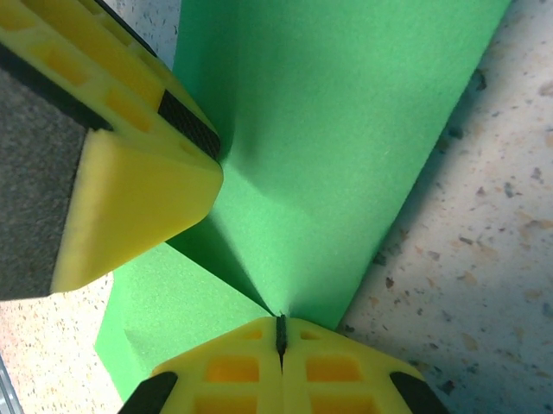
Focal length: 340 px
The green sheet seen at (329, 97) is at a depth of 8.0 centimeters.
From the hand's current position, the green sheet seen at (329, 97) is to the right.
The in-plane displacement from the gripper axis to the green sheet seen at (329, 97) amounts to 1.1 centimeters to the right and 6.1 centimeters up.
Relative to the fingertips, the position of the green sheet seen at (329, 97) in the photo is higher.
